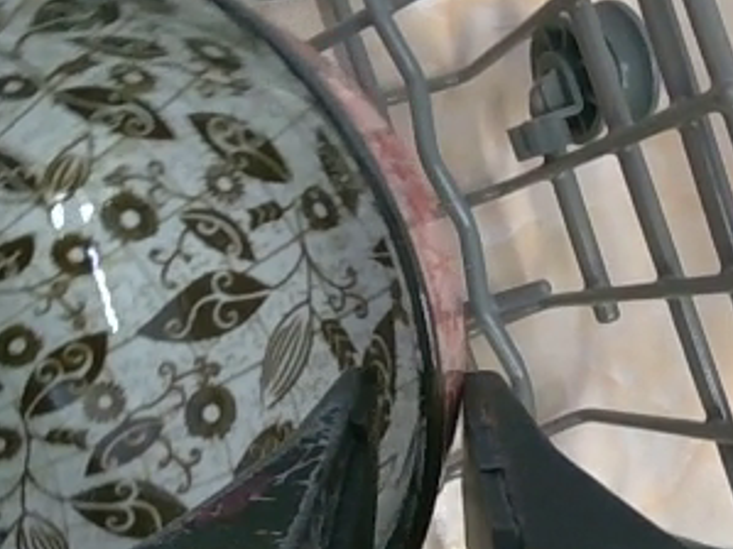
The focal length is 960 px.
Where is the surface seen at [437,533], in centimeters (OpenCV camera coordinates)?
(1.7, 6.0, 22.2)

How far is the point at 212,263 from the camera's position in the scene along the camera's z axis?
0.585 ft

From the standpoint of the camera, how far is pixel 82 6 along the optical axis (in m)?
0.160

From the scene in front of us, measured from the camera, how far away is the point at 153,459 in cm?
17.9

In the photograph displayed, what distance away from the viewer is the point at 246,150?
0.169m

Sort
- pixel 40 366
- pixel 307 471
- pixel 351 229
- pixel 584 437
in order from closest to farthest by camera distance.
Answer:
pixel 307 471 < pixel 351 229 < pixel 40 366 < pixel 584 437

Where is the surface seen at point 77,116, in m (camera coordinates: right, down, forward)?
(-0.050, -0.028, 0.172)

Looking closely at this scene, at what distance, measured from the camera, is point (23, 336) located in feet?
0.609

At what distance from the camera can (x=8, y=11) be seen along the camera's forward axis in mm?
161

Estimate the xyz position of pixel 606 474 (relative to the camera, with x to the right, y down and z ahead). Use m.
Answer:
(0.059, 0.049, 0.231)

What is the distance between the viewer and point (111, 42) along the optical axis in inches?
6.45

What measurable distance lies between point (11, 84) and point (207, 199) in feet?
0.125

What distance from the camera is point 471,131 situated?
0.748 feet

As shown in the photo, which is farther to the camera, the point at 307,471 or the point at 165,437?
the point at 165,437

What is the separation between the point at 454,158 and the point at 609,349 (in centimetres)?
6.1

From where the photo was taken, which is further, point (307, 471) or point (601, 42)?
point (601, 42)

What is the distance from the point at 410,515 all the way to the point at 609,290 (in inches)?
3.23

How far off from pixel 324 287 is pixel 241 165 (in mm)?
26

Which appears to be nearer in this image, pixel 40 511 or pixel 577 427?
pixel 40 511

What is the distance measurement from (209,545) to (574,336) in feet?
0.528

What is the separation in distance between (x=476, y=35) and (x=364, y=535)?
0.154 metres

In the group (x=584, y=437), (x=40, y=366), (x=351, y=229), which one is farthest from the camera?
(x=584, y=437)

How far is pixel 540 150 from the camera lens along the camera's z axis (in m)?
0.197
